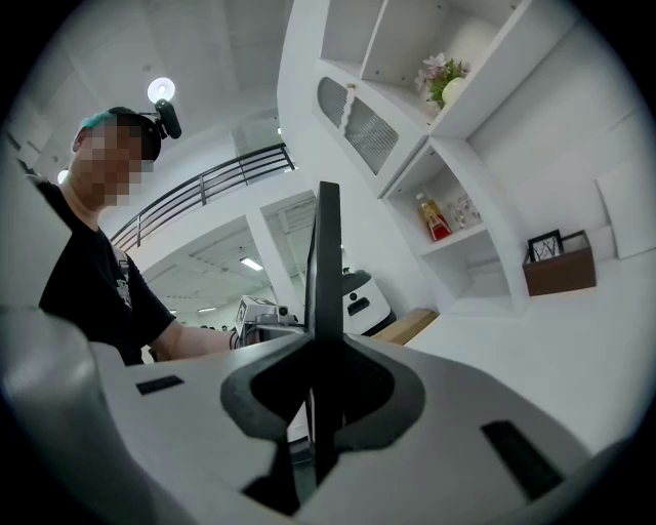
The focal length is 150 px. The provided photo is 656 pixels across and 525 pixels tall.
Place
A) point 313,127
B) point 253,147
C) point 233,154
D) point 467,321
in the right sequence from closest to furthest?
point 467,321 → point 313,127 → point 233,154 → point 253,147

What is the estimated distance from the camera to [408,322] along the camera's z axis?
0.76m

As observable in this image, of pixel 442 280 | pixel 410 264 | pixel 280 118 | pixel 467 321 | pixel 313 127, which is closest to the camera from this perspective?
pixel 467 321

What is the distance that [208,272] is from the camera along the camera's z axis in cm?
309.5

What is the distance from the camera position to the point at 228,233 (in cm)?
216.7

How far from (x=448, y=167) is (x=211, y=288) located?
16.889ft

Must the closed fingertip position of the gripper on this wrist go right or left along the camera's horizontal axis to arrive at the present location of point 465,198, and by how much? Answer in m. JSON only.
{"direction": "right", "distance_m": 0.344}

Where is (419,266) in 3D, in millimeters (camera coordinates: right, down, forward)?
(330, 25, 516)

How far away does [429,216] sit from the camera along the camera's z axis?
0.49 m

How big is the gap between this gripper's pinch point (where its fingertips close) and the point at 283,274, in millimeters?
1740

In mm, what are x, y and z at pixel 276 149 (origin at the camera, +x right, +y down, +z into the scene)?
(-978, -2044, 2448)

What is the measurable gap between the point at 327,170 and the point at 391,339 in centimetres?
149.3

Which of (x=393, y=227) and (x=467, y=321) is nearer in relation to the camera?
(x=467, y=321)

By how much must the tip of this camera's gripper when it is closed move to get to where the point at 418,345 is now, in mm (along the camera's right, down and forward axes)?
(289, 217, 304)

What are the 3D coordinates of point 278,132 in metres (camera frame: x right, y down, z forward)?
(-1.272, -3.176, 3.159)

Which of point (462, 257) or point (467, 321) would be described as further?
point (462, 257)

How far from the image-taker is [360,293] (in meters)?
1.05

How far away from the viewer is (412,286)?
941 millimetres

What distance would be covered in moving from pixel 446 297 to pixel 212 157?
4425mm

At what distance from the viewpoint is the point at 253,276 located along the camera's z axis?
4.37 meters

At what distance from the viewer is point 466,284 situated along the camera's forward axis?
508 millimetres

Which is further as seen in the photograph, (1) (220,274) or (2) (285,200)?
(1) (220,274)

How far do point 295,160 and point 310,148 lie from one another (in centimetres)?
85.5

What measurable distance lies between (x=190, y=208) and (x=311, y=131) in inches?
98.05

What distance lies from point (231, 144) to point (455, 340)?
4536 millimetres

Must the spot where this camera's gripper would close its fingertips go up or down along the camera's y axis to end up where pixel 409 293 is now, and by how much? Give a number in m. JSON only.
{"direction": "down", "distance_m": 0.189}

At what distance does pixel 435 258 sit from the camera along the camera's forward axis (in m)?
0.51
